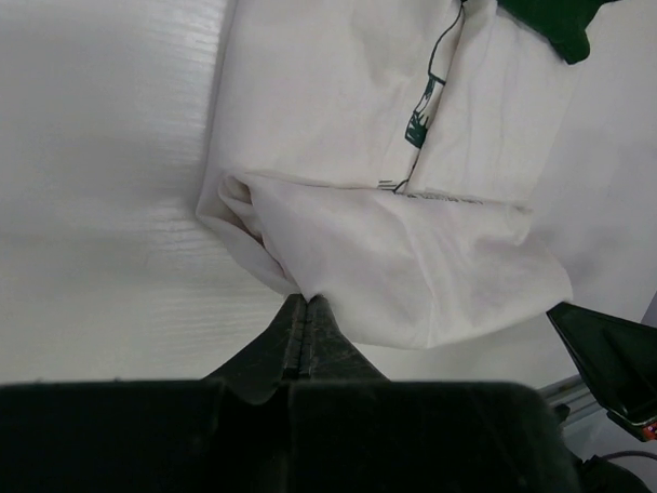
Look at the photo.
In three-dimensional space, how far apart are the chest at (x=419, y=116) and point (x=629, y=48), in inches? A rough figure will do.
It's about 9 inches.
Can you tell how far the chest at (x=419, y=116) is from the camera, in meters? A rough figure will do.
I'd estimate 0.24 meters.
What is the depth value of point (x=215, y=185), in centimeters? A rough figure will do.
Estimated at 19 centimeters.
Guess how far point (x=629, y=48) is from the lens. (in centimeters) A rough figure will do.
Estimated at 33 centimeters.
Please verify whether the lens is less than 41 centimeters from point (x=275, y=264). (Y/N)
Y
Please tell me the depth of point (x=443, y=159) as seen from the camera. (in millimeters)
About 261 millimeters from the camera.
